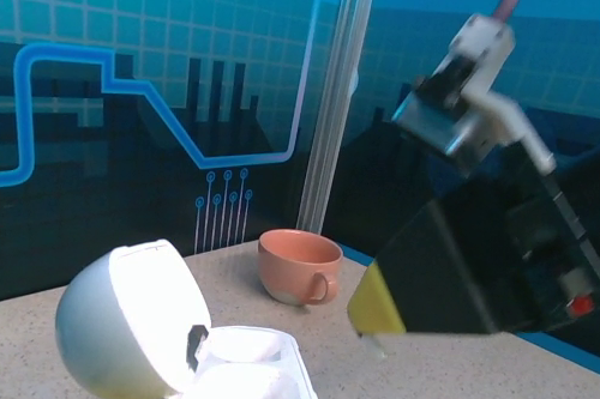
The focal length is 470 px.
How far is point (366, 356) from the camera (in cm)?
55.9
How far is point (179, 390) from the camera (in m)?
0.064
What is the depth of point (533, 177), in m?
0.163
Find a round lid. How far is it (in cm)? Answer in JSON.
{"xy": [115, 362], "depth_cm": 5.9}
